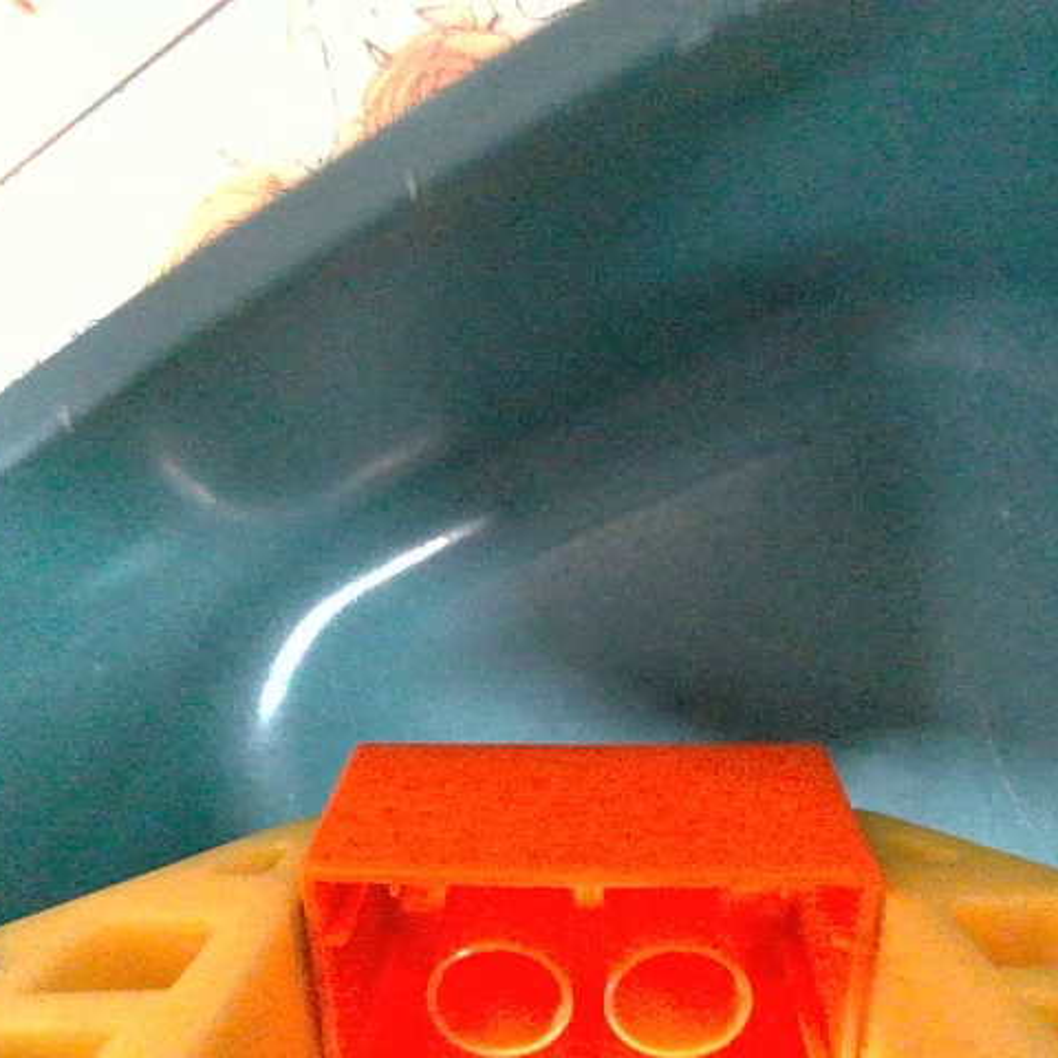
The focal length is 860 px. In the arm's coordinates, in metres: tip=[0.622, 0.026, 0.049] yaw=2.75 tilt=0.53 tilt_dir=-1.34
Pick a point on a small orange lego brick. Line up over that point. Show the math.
Small orange lego brick: pixel (556, 902)
Going straight down, the gripper lands at: (586, 856)
Gap right in the picture ≈ 0.003 m
Gap up in the picture ≈ 0.002 m
Picture right, in the arm's axes = (cos(yaw), sin(yaw)) = (cos(2.75), sin(2.75)) = (-0.924, 0.382)
Picture up, in the arm's axes = (-sin(yaw), cos(yaw)) = (-0.382, -0.924)
Move = gap right × picture right + gap up × picture up = 0.003 × (-0.924, 0.382) + 0.002 × (-0.382, -0.924) = (-0.004, -0.001) m
Goal = tip + move = (0.622, 0.026) + (-0.004, -0.001) = (0.618, 0.025) m
Length of the move = √((-0.004)² + (-0.001)²) = 0.004 m
Lined up to begin with (within 0.02 m)? 0.004 < 0.02, so yes
